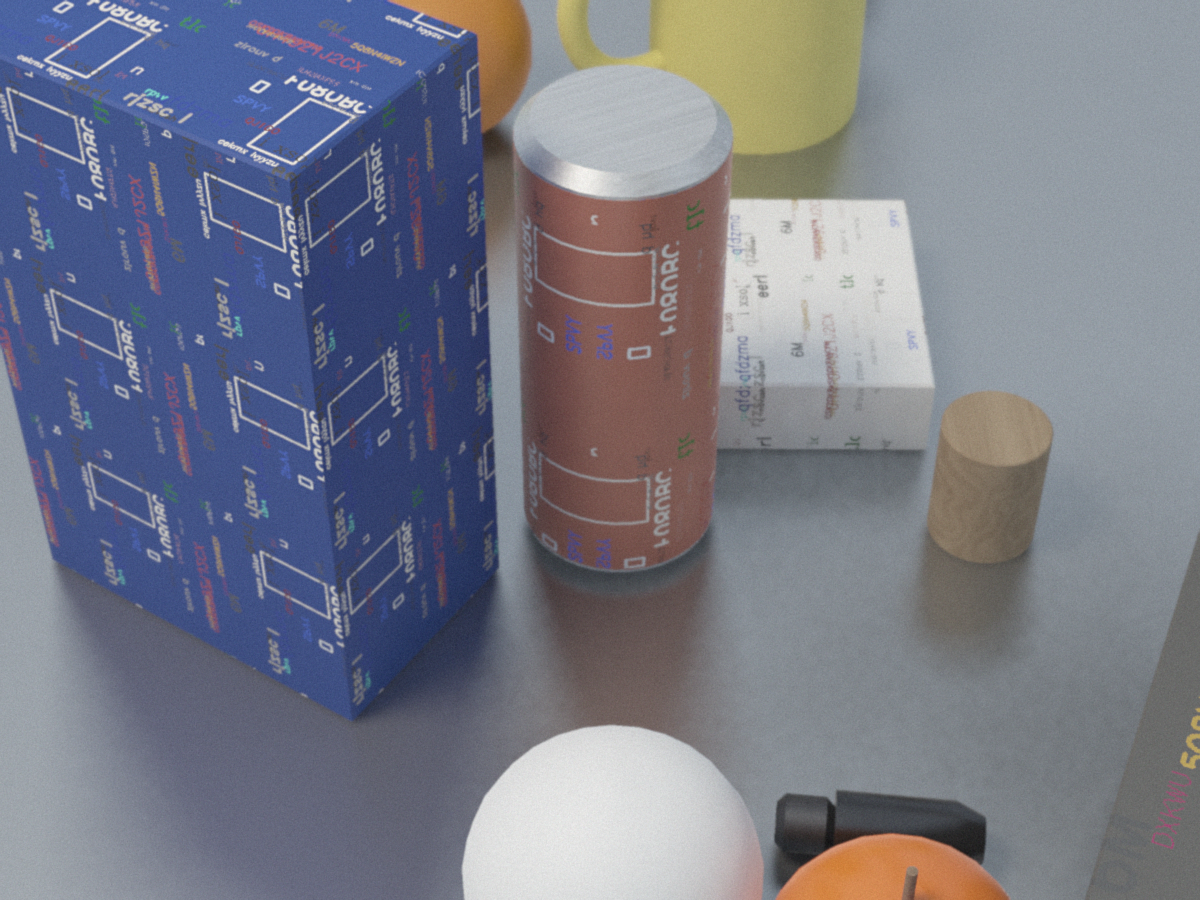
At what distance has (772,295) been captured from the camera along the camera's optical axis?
2.125 feet

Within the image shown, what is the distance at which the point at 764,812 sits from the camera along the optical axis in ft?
1.777

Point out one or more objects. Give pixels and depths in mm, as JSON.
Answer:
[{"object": "can", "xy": [620, 312], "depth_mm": 533}, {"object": "cylinder", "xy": [989, 476], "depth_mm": 581}]

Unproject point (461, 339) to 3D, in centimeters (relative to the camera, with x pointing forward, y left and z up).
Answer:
(53.2, 3.4, 2.7)

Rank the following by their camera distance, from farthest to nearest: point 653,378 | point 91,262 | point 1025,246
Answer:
point 1025,246, point 653,378, point 91,262

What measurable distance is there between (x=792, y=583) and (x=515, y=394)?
0.359ft

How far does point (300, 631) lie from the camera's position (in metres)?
0.549

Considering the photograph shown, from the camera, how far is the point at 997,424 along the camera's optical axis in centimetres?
58.9

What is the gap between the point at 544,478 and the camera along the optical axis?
0.584 meters

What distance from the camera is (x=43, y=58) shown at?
476 mm

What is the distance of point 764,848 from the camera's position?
534 millimetres

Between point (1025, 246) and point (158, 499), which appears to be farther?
point (1025, 246)

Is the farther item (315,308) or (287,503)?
(287,503)

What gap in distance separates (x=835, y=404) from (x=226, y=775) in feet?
0.658

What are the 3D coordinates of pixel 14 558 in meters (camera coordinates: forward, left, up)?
(0.604, 0.161, -0.030)

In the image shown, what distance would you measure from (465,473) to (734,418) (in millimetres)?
100

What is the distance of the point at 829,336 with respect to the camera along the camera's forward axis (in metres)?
0.634

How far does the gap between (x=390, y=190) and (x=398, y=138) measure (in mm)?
12
